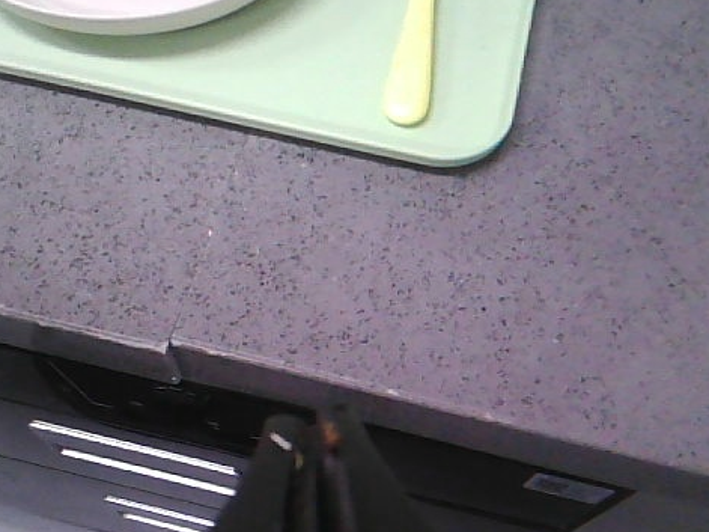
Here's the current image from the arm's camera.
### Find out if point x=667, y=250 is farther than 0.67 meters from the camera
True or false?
false

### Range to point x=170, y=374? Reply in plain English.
0.326 meters or so.

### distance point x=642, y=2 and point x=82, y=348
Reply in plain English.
Somewhere around 0.352 meters.

